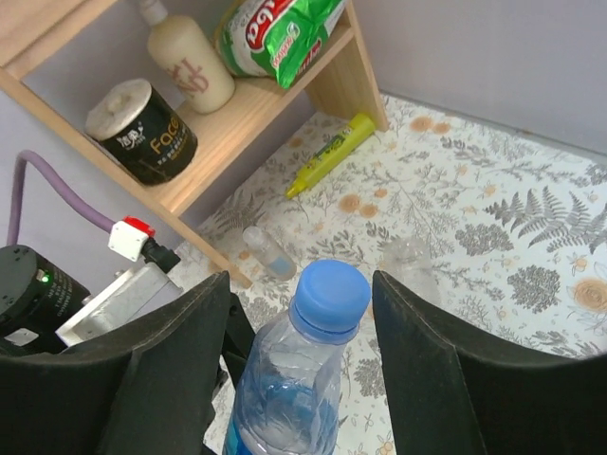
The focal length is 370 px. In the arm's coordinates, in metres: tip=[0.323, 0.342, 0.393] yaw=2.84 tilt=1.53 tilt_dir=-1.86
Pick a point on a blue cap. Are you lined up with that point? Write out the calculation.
Blue cap: at (332, 298)
Spot straight below the gripper: (307, 288)
Gap right in the image ≈ 0.009 m
Gap up in the image ≈ -0.005 m
Image right, in the arm's axes = (cos(yaw), sin(yaw)) = (cos(2.84), sin(2.84)) = (-0.955, 0.297)
Image up, in the arm's axes = (-sin(yaw), cos(yaw)) = (-0.297, -0.955)
Move = gap right × image right + gap up × image up = 0.009 × (-0.955, 0.297) + (-0.005) × (-0.297, -0.955) = (-0.007, 0.007) m
New position = tip + move = (0.323, 0.342) + (-0.007, 0.007) = (0.316, 0.349) m
Distance to move = √((-0.007)² + 0.007²) = 0.010 m
Lined up (within 0.02 m)? 0.010 < 0.02, so yes
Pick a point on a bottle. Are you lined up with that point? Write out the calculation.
Bottle: at (287, 391)
Spot straight below the gripper: (307, 288)
Gap right in the image ≈ -0.028 m
Gap up in the image ≈ -0.029 m
Image right, in the arm's axes = (cos(yaw), sin(yaw)) = (cos(2.84), sin(2.84)) = (-0.955, 0.297)
Image up, in the arm's axes = (-sin(yaw), cos(yaw)) = (-0.297, -0.955)
Move = gap right × image right + gap up × image up = -0.028 × (-0.955, 0.297) + (-0.029) × (-0.297, -0.955) = (0.035, 0.019) m
New position = tip + move = (0.323, 0.342) + (0.035, 0.019) = (0.358, 0.361) m
Distance to move = √(0.035² + 0.019²) = 0.040 m
Lined up (within 0.02 m)? 0.040 ≥ 0.02, so no
